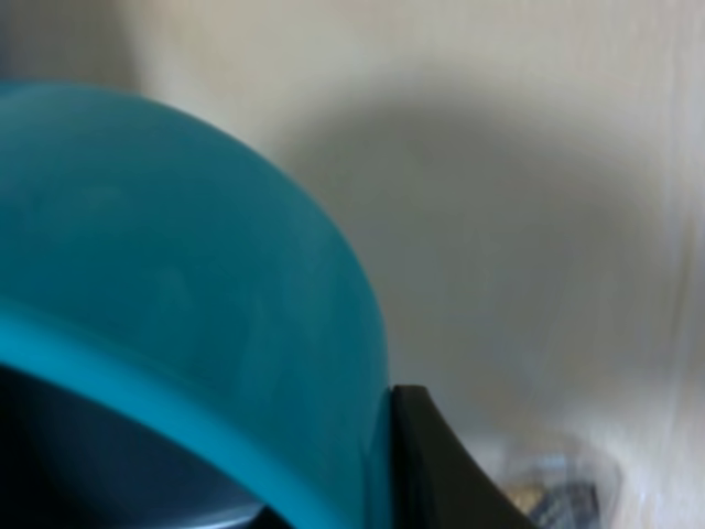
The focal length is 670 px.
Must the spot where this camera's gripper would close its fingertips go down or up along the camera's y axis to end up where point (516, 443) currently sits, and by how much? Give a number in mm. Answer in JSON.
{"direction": "down", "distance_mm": 32}

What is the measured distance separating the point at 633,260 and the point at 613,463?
129mm

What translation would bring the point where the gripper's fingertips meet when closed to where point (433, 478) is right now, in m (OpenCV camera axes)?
(0.007, -0.004, -0.037)

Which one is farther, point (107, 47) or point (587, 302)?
point (587, 302)

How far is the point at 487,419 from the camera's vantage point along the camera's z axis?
0.232 metres

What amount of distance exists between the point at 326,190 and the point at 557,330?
0.089 meters

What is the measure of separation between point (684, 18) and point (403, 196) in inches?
3.75

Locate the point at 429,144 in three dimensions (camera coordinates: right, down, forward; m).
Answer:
(0.023, -0.037, 0.205)

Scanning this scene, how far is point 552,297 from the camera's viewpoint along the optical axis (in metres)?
0.220

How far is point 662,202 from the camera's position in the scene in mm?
211

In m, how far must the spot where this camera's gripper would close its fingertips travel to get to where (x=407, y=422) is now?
0.023

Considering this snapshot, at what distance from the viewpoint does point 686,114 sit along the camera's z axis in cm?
20.4

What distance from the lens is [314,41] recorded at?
19.6 cm

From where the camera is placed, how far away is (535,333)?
22.3 cm

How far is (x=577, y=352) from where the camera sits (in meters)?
0.225

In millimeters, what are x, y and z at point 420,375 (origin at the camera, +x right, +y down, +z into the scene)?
(22, 37, 227)

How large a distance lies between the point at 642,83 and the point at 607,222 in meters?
0.042

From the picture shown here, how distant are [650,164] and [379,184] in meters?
0.083

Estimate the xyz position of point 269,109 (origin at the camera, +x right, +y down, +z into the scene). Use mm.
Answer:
(-26, -47, 201)

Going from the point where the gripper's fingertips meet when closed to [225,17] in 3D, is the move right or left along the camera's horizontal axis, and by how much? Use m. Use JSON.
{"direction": "left", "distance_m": 0.040}

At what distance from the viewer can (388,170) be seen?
207 mm

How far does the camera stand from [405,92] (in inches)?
7.88

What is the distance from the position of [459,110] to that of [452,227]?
0.118ft
